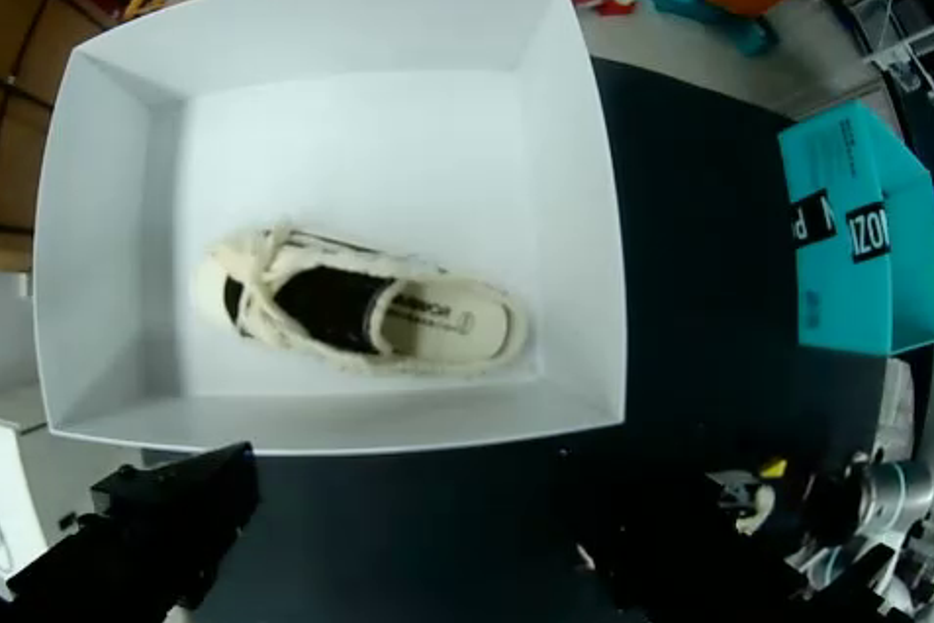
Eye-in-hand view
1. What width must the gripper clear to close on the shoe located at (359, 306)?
Somewhere near 3.2 inches.
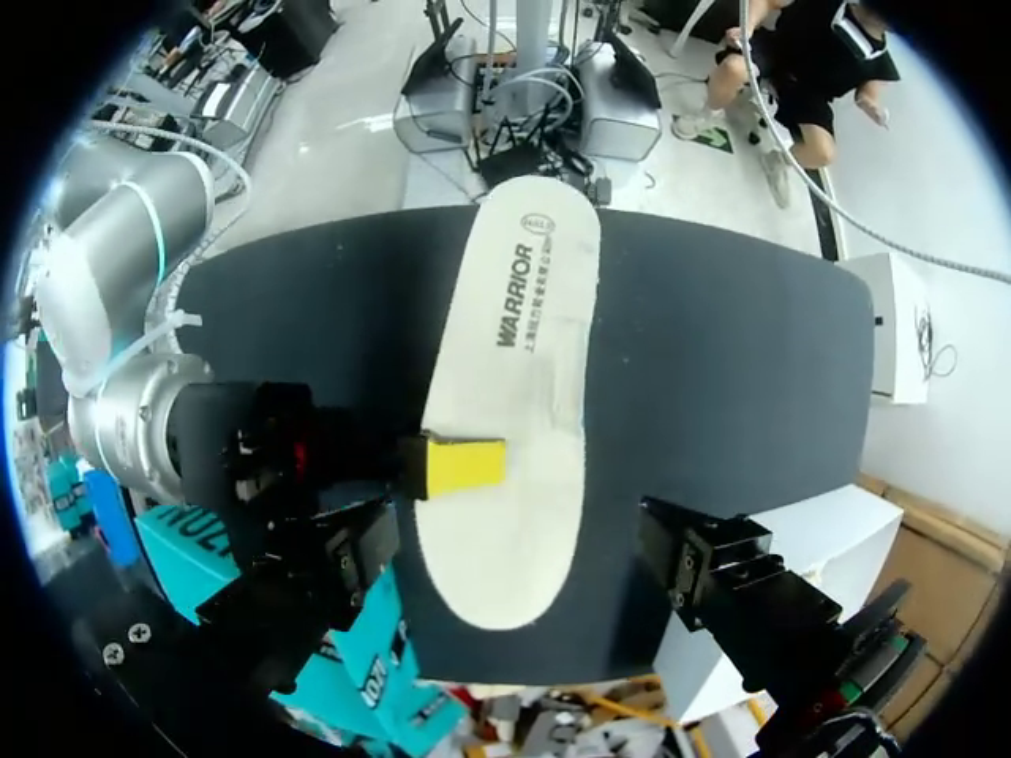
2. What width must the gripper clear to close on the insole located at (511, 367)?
Somewhere near 2.8 inches.
